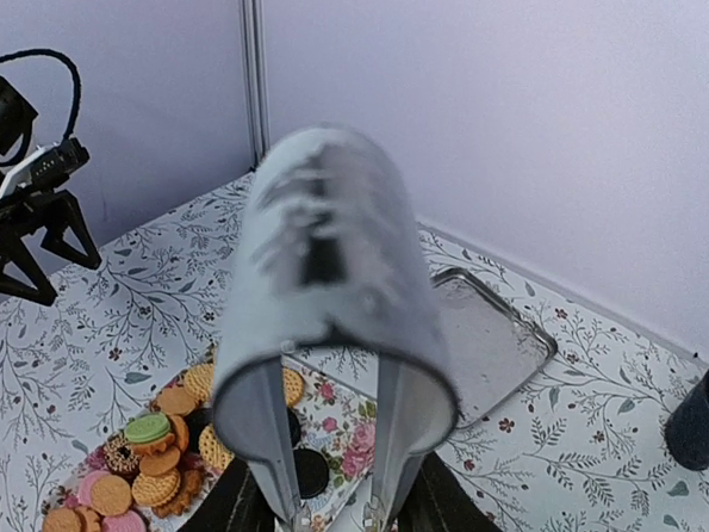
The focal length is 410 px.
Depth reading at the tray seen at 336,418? 36.5 centimetres.
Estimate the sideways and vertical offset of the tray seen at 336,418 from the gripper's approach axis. 0.7 centimetres to the right; 22.0 centimetres down.
